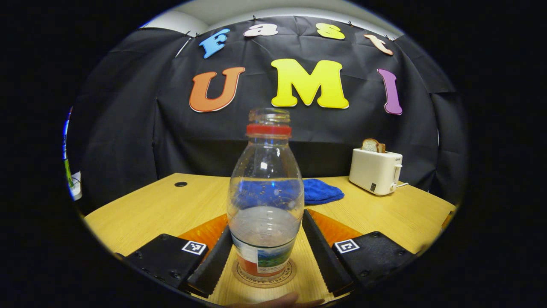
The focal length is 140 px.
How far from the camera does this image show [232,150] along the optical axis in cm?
53.4

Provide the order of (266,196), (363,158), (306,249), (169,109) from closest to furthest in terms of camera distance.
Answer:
(266,196)
(306,249)
(363,158)
(169,109)

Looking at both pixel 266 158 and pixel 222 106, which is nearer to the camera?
pixel 266 158

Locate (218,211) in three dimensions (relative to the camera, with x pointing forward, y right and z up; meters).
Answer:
(0.286, -0.134, -0.156)

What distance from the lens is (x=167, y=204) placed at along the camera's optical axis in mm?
267

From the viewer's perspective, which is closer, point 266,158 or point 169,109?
point 266,158

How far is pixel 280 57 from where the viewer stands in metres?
0.49

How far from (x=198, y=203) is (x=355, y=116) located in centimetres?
68.2

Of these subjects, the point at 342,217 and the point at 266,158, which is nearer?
the point at 266,158

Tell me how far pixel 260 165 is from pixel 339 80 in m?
0.63

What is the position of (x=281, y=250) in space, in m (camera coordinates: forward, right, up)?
(0.088, 0.008, -0.092)

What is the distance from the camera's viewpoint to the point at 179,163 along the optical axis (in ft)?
1.85

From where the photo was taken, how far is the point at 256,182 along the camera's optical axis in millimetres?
84

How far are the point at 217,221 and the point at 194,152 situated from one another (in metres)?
0.54

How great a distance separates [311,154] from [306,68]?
45.1 centimetres

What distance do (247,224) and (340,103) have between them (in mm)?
595

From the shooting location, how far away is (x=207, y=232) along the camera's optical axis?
0.284 feet

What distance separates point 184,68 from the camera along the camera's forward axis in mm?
505

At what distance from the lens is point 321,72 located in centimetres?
47.7

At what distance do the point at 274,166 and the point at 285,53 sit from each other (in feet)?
2.30

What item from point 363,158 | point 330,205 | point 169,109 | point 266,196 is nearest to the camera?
point 266,196

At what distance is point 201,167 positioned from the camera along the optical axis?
0.56m

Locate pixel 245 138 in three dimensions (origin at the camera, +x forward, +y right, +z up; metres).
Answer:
(0.522, -0.106, 0.075)
